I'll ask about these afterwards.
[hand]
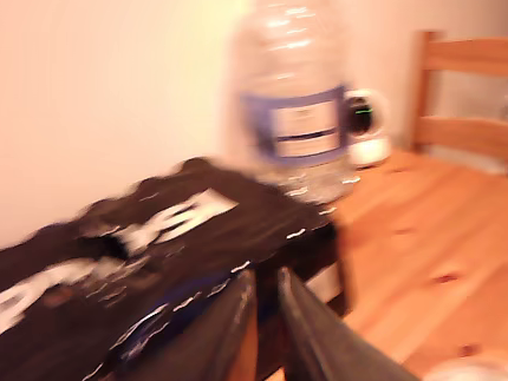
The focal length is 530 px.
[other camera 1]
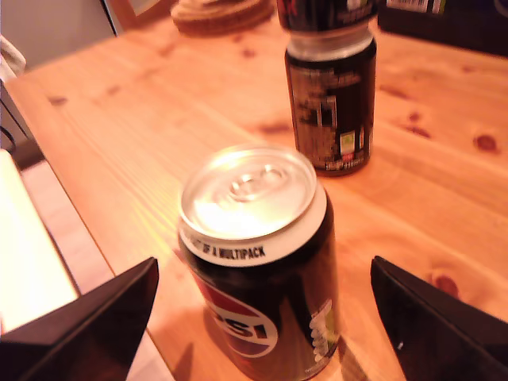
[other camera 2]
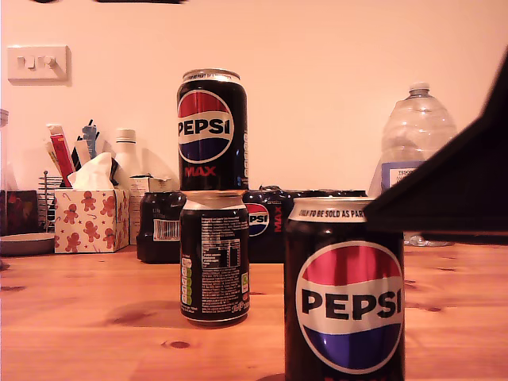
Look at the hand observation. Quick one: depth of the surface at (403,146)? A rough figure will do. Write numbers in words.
One thousand seventy-eight millimetres
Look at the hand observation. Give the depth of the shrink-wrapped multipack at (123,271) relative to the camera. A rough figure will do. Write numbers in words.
Four hundred ninety-nine millimetres
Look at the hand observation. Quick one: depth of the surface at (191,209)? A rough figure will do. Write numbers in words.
Five hundred eighty millimetres
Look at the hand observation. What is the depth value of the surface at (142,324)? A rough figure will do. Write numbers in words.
Four hundred twenty-eight millimetres
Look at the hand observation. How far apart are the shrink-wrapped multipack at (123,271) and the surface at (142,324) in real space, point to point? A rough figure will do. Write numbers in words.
Eighty-four millimetres
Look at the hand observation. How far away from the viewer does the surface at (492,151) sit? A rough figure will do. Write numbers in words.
Eight hundred eighty-four millimetres
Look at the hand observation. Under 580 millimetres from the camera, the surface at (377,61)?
No
